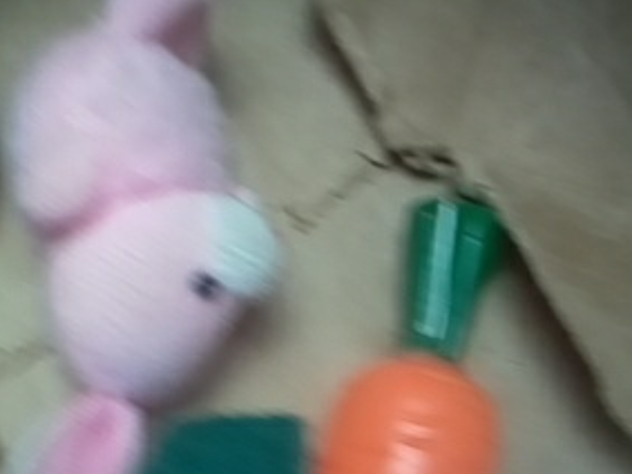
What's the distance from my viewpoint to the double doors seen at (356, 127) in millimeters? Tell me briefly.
The camera can't see the double doors from here.
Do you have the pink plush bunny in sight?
Yes.
